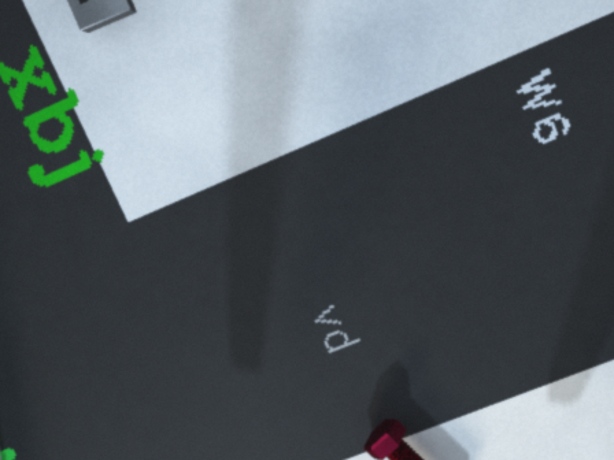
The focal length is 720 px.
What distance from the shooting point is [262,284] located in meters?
0.17

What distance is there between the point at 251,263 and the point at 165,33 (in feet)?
0.18

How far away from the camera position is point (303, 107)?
0.16 m

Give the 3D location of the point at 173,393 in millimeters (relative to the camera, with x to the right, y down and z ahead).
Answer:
(-32, 40, 174)

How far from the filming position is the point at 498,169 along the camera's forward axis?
0.16 m

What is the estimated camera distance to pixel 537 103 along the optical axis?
0.16m

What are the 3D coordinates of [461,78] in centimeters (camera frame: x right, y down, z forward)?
(3.4, -3.3, 15.7)

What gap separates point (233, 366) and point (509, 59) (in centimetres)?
9.4

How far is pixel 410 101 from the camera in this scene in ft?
0.52

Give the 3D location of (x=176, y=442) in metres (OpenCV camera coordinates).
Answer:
(-0.032, 0.052, 0.176)

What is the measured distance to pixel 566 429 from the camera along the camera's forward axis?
0.17m

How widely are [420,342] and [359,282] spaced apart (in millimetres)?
20

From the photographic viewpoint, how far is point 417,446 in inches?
6.70

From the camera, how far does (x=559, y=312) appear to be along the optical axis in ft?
0.53

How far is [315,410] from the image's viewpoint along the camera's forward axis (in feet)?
0.56
